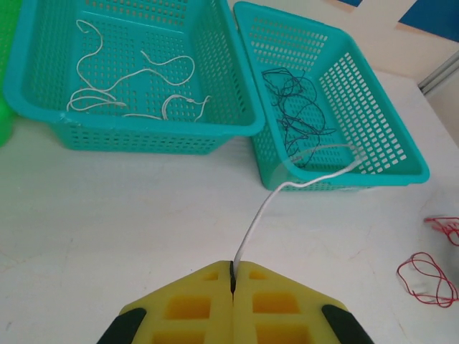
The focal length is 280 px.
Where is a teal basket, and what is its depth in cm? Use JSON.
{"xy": [169, 29], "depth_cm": 52.2}
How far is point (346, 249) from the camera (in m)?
0.421
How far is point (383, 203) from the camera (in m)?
0.501
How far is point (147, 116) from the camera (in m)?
0.405
